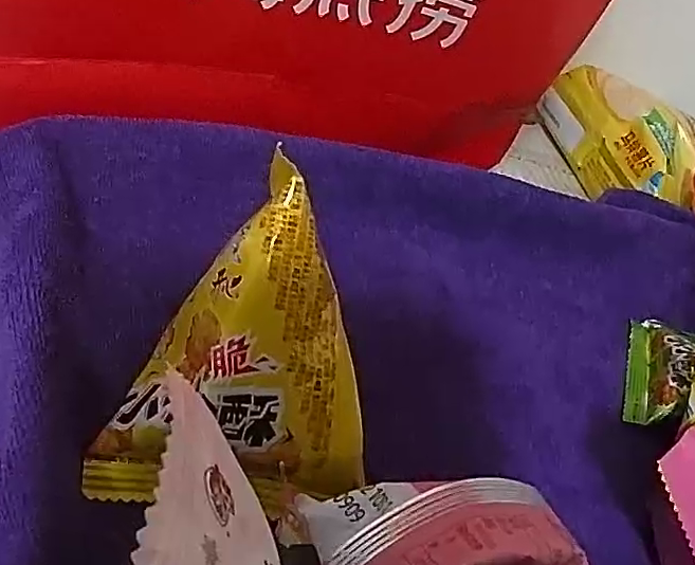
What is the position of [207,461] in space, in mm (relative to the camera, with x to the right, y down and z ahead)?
(-22, 29, 101)

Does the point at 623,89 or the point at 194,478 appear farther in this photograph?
the point at 623,89

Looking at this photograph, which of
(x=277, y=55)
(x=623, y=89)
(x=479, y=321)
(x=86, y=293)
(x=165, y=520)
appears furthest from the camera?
(x=623, y=89)

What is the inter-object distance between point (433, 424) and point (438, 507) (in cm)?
7.9

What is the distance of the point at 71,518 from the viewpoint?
0.121 meters

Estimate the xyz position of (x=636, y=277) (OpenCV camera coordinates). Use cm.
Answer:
(14.0, -0.7, 29.3)

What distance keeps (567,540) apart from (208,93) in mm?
168

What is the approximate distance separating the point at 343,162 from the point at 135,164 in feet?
0.230

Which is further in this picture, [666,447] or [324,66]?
[666,447]

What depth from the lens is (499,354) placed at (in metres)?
0.235

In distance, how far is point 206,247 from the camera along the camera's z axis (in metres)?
0.193

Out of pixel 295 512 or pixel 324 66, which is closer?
pixel 295 512

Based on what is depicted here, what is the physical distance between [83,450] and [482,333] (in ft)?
0.493

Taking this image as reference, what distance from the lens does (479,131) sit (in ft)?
0.858

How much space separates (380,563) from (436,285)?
13.7 cm

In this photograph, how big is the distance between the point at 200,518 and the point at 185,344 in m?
0.061

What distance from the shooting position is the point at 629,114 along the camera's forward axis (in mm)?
353

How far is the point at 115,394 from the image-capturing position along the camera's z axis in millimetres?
154

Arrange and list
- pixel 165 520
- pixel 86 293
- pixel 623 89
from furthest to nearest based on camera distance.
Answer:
1. pixel 623 89
2. pixel 86 293
3. pixel 165 520

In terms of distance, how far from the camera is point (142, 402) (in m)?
0.142

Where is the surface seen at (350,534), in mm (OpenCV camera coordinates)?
(2, 50, 123)

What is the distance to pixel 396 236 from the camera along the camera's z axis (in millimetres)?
234

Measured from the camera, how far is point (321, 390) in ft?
0.480
